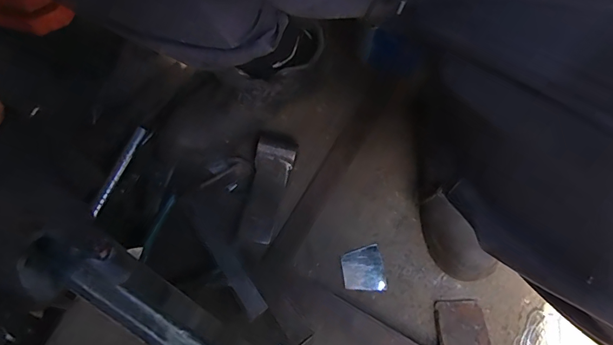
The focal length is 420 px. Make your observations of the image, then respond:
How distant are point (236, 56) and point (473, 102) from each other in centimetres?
28.8

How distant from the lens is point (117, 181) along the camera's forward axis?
0.62m

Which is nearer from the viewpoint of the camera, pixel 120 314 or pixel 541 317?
pixel 120 314

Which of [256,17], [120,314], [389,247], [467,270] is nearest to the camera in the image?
[120,314]

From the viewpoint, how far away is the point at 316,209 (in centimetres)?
63.7

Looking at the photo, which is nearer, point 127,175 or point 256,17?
point 256,17

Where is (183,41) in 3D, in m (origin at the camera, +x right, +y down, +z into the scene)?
(-0.124, -0.132, 0.419)

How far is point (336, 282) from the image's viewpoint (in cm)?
60.3

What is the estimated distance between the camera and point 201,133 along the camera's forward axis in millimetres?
591

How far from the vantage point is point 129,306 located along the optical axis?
29.5 cm

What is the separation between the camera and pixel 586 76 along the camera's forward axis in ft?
0.77

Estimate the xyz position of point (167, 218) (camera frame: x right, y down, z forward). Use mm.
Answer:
(-205, 67, 614)

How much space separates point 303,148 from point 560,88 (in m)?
0.45

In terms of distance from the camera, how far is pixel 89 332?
294 millimetres

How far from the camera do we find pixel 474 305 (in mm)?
595

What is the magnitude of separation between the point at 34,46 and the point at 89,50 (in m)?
0.08

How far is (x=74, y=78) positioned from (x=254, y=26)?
392mm

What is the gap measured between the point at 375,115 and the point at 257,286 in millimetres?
327

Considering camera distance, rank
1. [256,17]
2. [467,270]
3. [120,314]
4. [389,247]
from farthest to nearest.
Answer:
[389,247]
[467,270]
[256,17]
[120,314]

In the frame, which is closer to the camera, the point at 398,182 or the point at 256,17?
the point at 256,17

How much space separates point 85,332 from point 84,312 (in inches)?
0.53

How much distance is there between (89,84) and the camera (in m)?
0.70

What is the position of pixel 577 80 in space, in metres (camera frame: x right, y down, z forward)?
(0.152, -0.052, 0.238)
